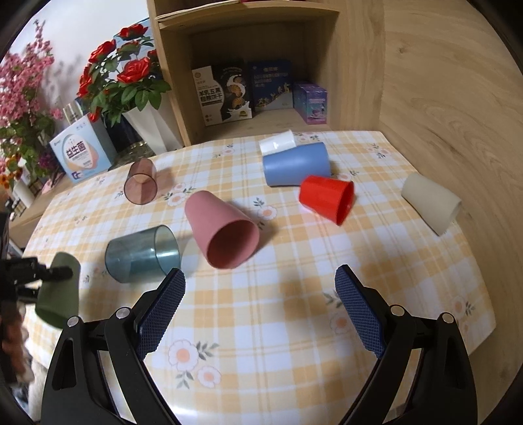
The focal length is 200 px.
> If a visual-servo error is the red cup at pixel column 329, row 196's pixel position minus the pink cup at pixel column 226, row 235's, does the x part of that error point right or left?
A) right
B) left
A
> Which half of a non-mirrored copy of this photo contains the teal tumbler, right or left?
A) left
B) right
A
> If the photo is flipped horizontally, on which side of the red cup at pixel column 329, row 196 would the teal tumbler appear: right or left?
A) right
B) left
A
